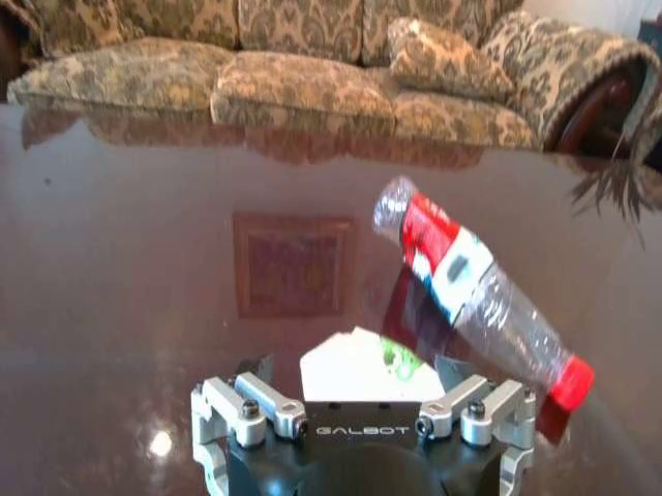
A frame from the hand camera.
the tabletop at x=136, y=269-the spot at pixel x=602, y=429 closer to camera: The spot at pixel x=602, y=429
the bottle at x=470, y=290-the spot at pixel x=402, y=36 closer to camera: The bottle at x=470, y=290
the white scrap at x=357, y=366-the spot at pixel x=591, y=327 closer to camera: The white scrap at x=357, y=366
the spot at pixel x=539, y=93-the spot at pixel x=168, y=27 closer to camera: The spot at pixel x=539, y=93
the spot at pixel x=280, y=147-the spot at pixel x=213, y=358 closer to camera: The spot at pixel x=213, y=358
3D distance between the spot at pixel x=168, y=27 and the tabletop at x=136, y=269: 53.1 inches
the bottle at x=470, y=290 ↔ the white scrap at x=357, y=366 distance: 4.7 inches
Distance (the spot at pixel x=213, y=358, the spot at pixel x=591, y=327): 15.1 inches
